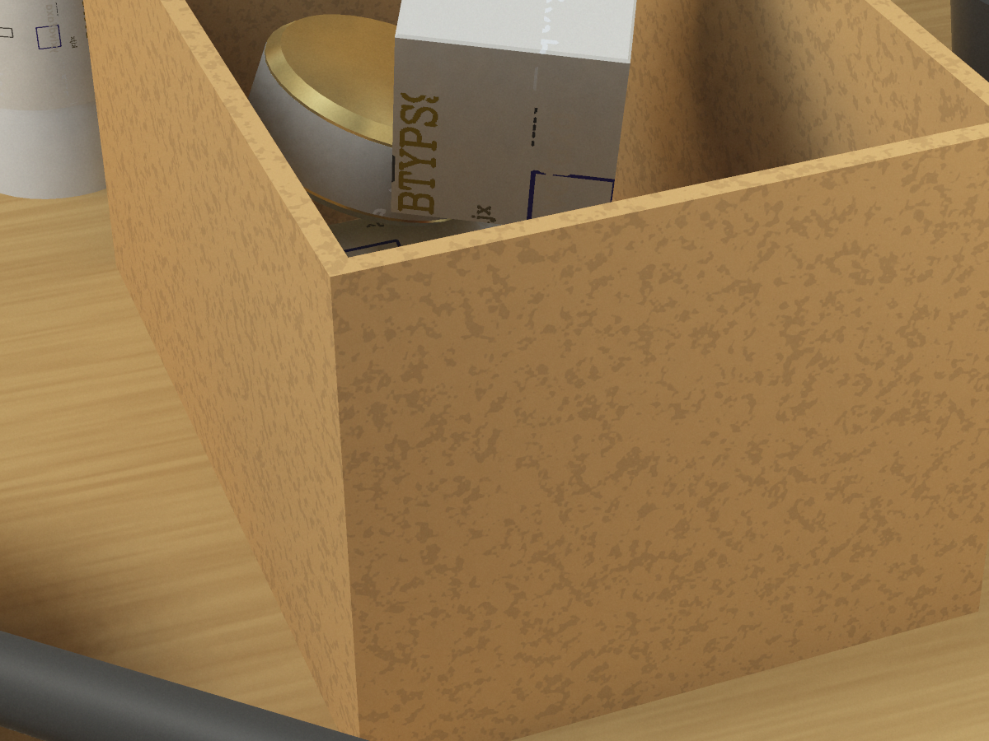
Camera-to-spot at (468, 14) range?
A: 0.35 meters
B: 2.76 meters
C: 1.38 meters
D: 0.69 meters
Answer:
D
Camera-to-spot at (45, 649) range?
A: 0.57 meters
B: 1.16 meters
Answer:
A
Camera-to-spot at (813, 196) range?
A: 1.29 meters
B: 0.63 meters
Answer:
B
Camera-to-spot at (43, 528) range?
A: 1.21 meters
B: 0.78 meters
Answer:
B
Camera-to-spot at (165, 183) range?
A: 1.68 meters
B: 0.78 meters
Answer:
B
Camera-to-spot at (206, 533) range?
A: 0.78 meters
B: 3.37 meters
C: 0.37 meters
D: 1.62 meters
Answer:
A
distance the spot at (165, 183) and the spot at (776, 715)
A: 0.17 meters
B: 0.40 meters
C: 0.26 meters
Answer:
C
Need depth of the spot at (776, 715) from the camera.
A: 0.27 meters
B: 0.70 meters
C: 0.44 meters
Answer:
B
